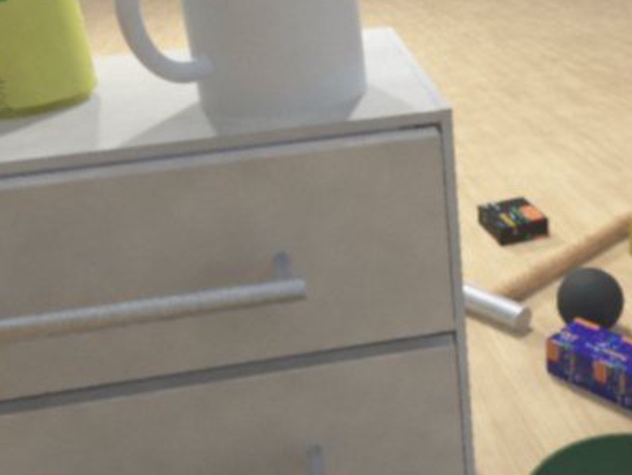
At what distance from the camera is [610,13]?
2.31 m

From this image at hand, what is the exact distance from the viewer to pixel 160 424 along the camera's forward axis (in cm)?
39.1

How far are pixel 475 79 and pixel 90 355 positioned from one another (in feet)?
4.92

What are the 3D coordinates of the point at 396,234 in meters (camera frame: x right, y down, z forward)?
(0.037, -0.001, 0.355)

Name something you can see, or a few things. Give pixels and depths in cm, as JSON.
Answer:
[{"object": "ball", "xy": [590, 298], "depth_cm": 71.1}]

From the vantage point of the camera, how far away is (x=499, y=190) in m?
1.12

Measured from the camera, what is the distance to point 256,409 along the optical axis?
1.281ft

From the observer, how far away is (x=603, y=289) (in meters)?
0.71

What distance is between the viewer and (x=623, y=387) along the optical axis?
2.072 ft

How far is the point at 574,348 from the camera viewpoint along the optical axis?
66.6 centimetres

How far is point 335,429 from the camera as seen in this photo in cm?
39.7

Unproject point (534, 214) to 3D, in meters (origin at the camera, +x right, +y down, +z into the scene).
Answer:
(0.277, -0.028, 0.962)
